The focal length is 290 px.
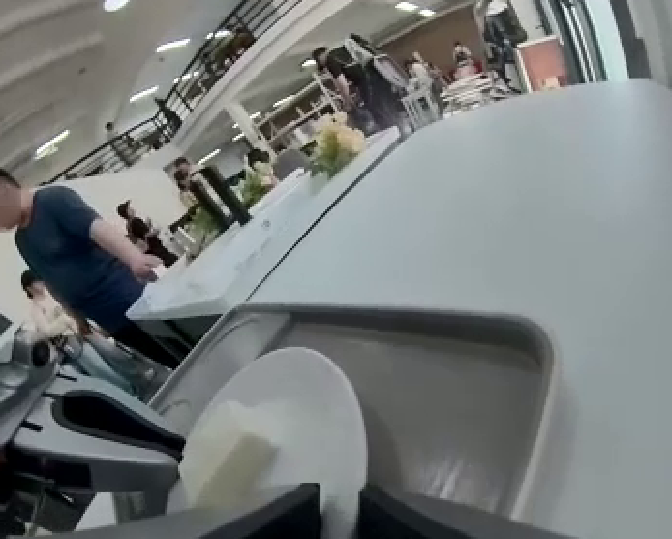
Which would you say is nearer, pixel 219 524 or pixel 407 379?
pixel 219 524

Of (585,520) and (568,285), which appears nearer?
(585,520)

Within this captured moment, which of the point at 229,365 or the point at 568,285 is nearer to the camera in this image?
the point at 568,285

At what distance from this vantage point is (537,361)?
0.381ft

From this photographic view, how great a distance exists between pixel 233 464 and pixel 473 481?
0.371 feet

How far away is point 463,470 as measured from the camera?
0.315 feet

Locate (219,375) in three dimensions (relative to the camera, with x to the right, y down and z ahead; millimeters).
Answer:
(-110, 95, 249)

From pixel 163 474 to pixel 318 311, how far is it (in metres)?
0.162

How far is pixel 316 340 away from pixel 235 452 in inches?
4.46

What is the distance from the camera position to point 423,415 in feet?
0.420

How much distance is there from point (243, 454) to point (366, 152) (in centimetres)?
75.4

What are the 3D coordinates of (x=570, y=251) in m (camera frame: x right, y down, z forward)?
(0.161, -0.021, 0.176)

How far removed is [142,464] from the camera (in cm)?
12.8

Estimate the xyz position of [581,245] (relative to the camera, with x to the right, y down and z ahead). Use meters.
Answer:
(0.170, -0.026, 0.174)

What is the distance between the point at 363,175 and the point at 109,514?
0.745 meters

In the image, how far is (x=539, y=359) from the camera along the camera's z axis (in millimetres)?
116

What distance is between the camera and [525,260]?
192 millimetres

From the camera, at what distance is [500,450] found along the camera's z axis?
0.095 metres

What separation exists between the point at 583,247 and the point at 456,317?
118 millimetres

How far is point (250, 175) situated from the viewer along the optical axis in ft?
3.407

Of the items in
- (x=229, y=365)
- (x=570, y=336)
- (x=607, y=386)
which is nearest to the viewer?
(x=607, y=386)

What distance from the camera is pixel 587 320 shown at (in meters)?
0.127

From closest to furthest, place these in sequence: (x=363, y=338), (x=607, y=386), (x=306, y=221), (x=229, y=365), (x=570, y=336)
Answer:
1. (x=607, y=386)
2. (x=570, y=336)
3. (x=363, y=338)
4. (x=229, y=365)
5. (x=306, y=221)
